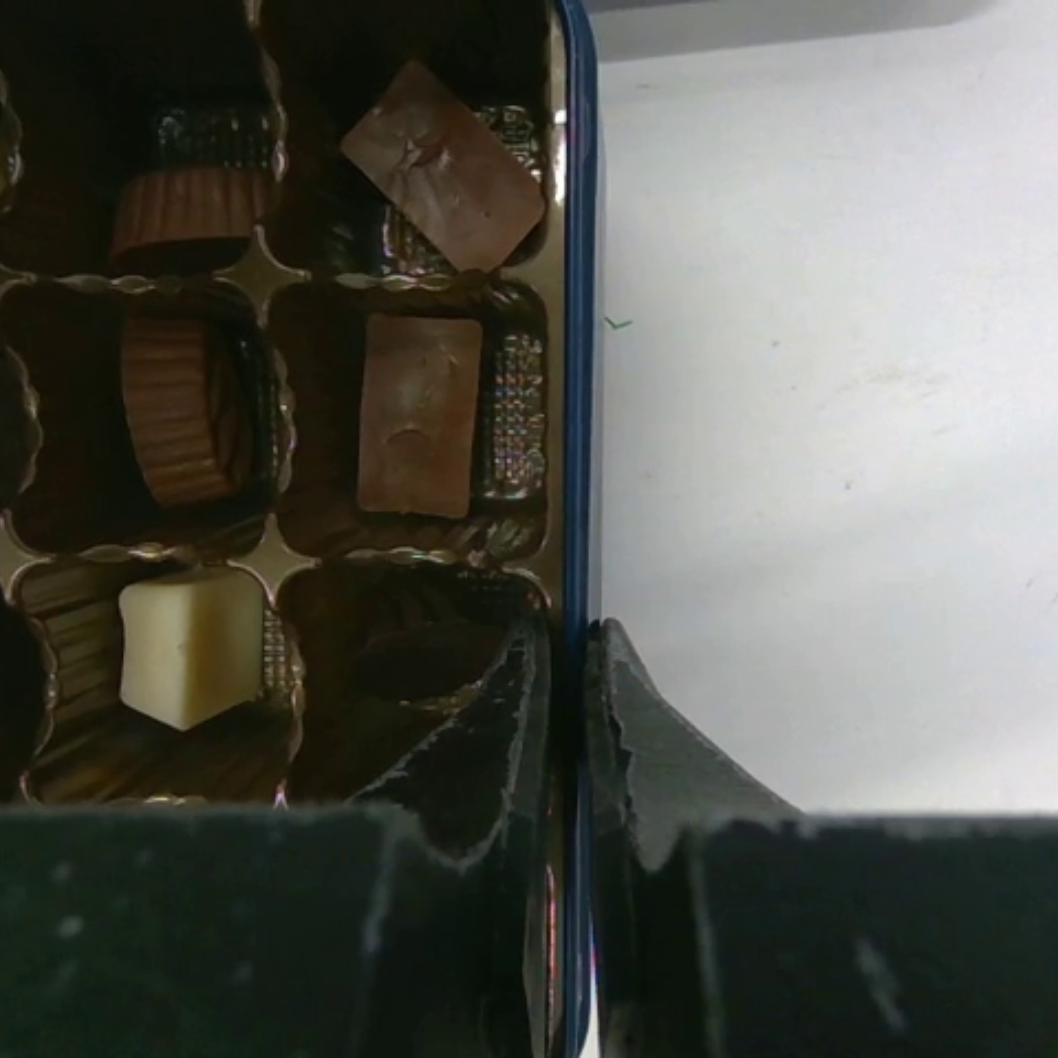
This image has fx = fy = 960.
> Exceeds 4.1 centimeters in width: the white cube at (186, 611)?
nope
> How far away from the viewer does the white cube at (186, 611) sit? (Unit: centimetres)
19.1 centimeters
